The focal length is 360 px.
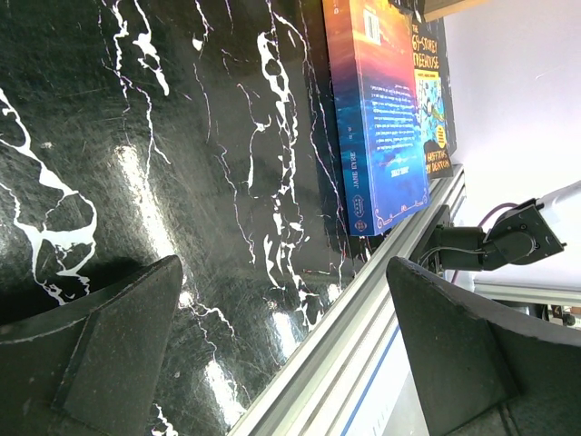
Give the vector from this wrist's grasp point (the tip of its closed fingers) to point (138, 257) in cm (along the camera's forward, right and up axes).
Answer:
(0.1, -6.3, 0.4)

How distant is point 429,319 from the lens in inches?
4.33

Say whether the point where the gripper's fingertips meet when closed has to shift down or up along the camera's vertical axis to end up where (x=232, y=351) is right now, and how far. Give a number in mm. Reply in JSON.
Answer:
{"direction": "down", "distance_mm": 52}

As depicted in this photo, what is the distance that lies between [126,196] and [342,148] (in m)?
0.194

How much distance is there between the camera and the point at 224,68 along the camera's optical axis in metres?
0.193

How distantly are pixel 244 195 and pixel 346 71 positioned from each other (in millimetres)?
148

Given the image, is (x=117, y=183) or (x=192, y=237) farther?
(x=192, y=237)

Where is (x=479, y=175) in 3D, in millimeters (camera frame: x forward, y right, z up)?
(744, 398, 97)

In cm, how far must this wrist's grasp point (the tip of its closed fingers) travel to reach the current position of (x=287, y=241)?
8.8

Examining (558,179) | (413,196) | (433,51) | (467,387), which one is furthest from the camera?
(558,179)

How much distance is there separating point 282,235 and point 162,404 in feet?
0.385

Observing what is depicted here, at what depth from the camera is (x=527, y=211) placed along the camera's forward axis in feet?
1.392

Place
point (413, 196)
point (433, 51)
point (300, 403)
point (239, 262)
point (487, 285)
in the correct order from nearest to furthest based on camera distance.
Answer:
point (239, 262), point (300, 403), point (413, 196), point (433, 51), point (487, 285)

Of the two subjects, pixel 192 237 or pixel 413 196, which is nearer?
pixel 192 237

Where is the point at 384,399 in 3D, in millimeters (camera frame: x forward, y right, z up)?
(361, 95, -183)

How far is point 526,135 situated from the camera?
668mm

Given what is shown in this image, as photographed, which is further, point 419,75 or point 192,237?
point 419,75

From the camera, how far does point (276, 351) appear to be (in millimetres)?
225

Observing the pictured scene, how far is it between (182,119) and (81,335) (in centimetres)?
12.0

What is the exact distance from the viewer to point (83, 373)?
0.252 feet

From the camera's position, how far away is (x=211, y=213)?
18.4cm

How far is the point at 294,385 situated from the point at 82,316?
206mm

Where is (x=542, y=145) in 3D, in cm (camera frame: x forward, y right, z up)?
(66.2, 47.4, 14.3)

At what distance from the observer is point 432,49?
1.574 feet

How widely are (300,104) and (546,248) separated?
0.359 metres

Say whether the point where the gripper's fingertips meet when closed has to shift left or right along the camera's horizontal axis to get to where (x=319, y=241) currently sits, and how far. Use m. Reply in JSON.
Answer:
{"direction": "right", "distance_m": 0.023}

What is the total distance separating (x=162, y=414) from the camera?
157 mm
